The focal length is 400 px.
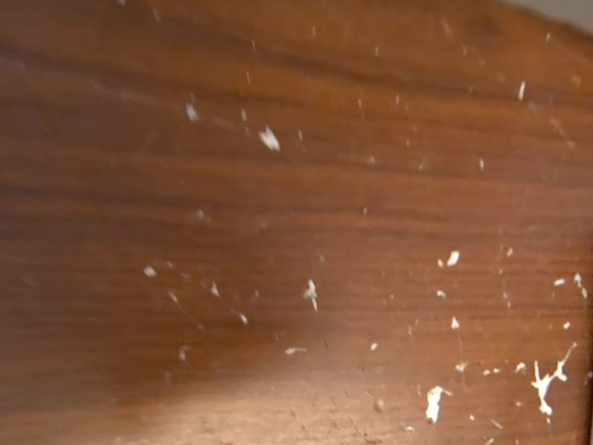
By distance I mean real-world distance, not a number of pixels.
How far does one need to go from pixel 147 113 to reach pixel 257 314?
67mm

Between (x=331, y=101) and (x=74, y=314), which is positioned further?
(x=331, y=101)

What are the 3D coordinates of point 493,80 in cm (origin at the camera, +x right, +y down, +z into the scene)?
(7.4, -4.8, 15.9)

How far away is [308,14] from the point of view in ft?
0.46

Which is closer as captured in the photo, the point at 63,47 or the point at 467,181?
the point at 63,47

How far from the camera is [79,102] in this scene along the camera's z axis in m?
0.12

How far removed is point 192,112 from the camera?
0.13 m

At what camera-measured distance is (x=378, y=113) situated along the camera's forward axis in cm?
14.7

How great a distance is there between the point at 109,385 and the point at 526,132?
0.17 meters

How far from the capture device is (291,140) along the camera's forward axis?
0.14 metres

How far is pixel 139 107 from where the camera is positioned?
0.13 meters

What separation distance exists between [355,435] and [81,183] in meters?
0.12

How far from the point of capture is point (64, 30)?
0.399 ft

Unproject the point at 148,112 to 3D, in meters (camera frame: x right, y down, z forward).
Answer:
(-0.043, -0.029, 0.127)

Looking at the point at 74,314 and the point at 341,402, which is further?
the point at 341,402

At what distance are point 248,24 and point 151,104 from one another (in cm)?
3.7

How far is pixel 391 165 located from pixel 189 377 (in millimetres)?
99

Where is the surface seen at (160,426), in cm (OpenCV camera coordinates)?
(-4.6, 6.4, 12.8)

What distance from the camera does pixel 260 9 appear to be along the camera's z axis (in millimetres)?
136

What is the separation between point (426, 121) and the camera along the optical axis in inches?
5.99

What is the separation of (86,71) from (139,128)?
0.061ft
